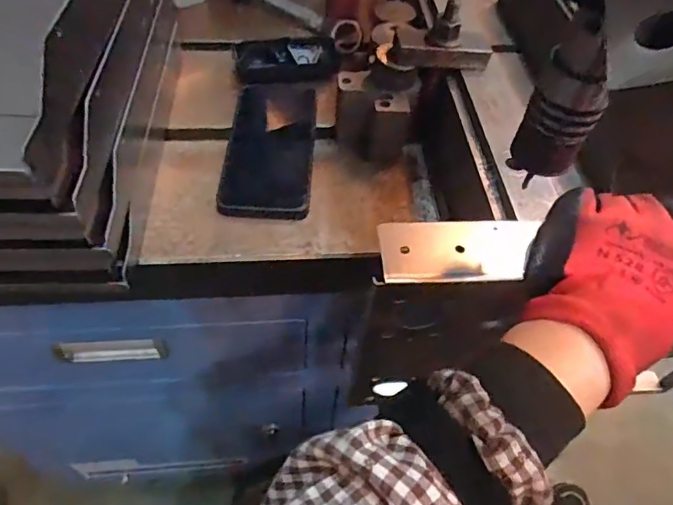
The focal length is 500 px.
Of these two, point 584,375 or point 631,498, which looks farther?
point 631,498

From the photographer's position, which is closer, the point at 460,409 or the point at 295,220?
the point at 460,409

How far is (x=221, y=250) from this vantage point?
40.2 centimetres

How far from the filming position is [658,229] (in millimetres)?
295

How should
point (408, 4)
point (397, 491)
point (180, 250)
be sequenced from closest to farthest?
point (397, 491)
point (180, 250)
point (408, 4)

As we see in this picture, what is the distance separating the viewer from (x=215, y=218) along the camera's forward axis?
42.0cm

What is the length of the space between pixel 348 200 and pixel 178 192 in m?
0.151

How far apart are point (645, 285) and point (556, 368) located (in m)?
0.079

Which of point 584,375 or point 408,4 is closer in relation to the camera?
point 584,375

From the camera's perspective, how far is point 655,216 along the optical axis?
0.305 metres

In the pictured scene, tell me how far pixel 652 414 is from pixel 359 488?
1186 mm

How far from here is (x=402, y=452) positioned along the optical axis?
22.2cm

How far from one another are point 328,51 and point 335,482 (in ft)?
1.512

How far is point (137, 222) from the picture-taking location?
1.357 ft

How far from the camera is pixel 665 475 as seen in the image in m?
1.096

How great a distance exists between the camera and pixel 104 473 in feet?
2.780

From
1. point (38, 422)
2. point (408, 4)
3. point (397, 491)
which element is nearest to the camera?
point (397, 491)

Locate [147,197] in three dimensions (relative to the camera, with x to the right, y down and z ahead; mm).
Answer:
(-163, -48, 432)

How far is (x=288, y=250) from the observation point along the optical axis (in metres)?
0.406

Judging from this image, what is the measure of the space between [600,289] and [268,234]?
0.247 meters

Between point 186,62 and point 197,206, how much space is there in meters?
0.207

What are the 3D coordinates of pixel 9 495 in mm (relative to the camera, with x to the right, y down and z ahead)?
(-647, 481, 988)

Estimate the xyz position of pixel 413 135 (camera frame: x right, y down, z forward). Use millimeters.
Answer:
(74, -112, 480)
